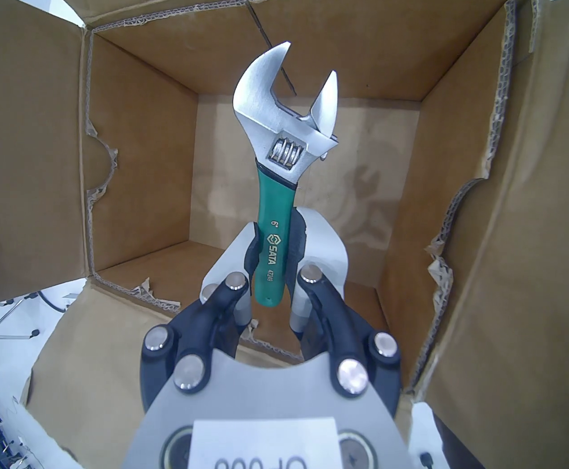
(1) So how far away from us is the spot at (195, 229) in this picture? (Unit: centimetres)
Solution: Around 33.9 centimetres.
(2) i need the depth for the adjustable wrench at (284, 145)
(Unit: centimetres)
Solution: Around 10.3 centimetres.
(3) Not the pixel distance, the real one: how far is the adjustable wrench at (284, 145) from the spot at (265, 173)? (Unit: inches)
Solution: Around 0.7 inches.
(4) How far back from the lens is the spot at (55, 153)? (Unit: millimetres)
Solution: Around 152 millimetres.
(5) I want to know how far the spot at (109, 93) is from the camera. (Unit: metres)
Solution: Around 0.173 metres.
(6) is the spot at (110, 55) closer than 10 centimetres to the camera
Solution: No.
